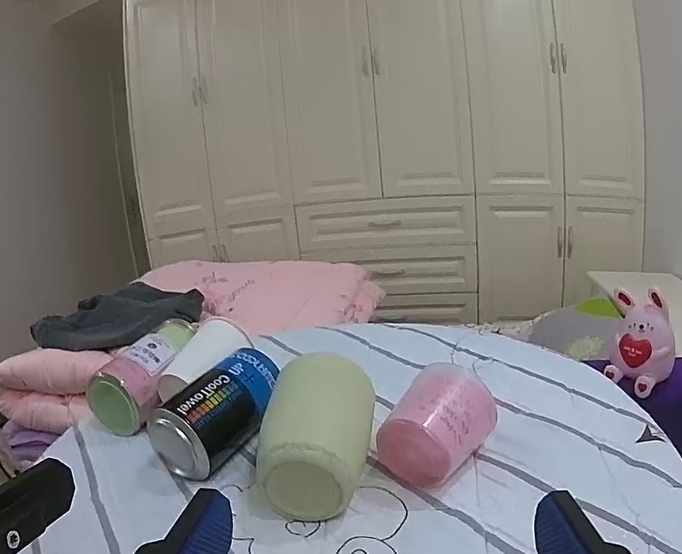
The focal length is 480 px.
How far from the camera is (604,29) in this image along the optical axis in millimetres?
1679

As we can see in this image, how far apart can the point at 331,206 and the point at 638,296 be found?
1315 millimetres

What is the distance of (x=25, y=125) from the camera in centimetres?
251.4

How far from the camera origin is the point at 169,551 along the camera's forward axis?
80 millimetres

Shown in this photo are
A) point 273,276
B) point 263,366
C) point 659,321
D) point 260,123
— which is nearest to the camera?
point 263,366

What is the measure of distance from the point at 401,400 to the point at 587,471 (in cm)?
13.9

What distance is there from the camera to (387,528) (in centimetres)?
25.4

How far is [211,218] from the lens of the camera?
2.235 metres

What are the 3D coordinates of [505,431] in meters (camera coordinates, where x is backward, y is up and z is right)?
(-0.336, -0.115, 0.126)

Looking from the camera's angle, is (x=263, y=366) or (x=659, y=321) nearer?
(x=263, y=366)

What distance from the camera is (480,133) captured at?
191.7 centimetres

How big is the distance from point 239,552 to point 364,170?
1.919 m

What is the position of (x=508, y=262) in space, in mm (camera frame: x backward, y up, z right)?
(-2034, 82, 732)

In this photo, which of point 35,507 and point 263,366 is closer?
point 35,507

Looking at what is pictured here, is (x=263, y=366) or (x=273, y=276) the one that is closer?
(x=263, y=366)

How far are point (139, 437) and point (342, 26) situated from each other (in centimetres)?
196.1

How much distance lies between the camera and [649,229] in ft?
5.937

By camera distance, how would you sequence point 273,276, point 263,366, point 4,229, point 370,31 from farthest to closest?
point 4,229 > point 370,31 > point 273,276 > point 263,366

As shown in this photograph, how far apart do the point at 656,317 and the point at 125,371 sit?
27.73 inches

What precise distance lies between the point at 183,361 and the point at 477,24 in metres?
1.941

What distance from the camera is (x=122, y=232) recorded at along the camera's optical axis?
11.723ft

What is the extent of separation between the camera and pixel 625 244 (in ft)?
6.243

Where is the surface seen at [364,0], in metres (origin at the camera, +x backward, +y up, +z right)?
(-1.848, 1.227, 0.074)
